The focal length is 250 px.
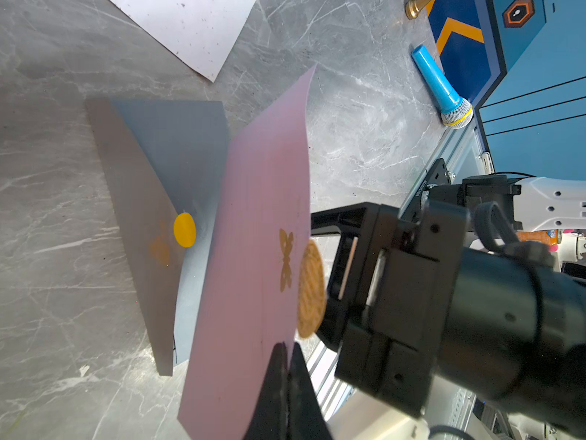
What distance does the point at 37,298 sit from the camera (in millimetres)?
170

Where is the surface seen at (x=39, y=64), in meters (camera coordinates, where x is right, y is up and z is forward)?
(-0.178, 0.102, 0.168)

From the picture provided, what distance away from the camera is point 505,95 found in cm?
55.2

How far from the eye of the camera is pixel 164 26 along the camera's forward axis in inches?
8.39

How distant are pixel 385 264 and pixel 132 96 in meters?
0.226

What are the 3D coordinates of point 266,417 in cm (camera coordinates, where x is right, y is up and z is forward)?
(-0.7, -4.7, 6.3)

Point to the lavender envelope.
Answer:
(257, 229)

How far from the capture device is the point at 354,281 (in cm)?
11.6

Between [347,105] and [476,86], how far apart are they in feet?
1.415

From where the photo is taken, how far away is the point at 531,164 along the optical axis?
2.000 ft

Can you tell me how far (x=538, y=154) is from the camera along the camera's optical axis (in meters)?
0.586

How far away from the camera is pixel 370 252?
0.385 feet

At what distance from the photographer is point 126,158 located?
0.197 meters

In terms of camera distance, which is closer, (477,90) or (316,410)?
(316,410)

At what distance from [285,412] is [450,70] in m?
0.737

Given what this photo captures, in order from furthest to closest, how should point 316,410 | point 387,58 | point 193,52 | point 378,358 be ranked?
1. point 387,58
2. point 193,52
3. point 378,358
4. point 316,410

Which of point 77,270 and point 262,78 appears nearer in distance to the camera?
point 77,270

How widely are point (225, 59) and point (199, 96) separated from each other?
0.157 ft
